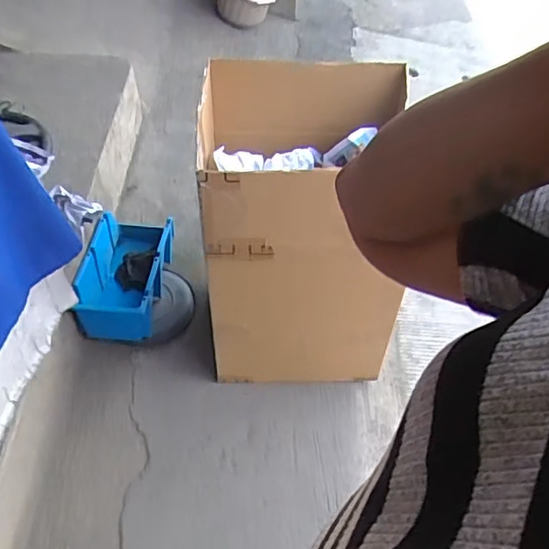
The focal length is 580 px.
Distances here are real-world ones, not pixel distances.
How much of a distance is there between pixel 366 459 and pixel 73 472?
73.1cm

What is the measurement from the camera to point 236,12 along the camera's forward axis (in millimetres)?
2691

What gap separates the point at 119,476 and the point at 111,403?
0.195m

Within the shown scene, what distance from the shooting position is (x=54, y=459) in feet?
4.657

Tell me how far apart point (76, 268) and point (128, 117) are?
2.470ft

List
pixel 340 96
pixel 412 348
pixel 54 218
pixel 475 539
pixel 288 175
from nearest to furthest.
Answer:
1. pixel 475 539
2. pixel 288 175
3. pixel 54 218
4. pixel 340 96
5. pixel 412 348

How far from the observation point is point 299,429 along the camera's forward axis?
151.6cm

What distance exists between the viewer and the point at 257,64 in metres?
1.223

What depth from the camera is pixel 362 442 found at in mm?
1475

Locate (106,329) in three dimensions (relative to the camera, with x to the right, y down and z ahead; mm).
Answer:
(-481, 158, 1654)

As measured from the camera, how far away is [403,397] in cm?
169.2

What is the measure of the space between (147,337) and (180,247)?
41.5 centimetres

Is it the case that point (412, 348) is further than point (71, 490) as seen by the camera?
Yes

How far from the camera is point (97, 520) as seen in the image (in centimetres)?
141.3

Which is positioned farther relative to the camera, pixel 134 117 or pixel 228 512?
pixel 134 117

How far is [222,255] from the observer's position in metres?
1.201

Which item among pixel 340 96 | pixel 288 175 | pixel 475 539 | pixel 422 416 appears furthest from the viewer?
pixel 340 96

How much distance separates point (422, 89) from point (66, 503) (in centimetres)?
218.5

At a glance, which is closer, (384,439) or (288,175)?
(288,175)

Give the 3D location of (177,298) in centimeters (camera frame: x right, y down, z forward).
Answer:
(-30.1, 7.5, 180.3)

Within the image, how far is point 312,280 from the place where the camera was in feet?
4.184

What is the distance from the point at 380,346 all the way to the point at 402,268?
1.087 meters

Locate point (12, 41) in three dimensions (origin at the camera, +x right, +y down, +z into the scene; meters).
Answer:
(-1.021, -0.905, 2.268)
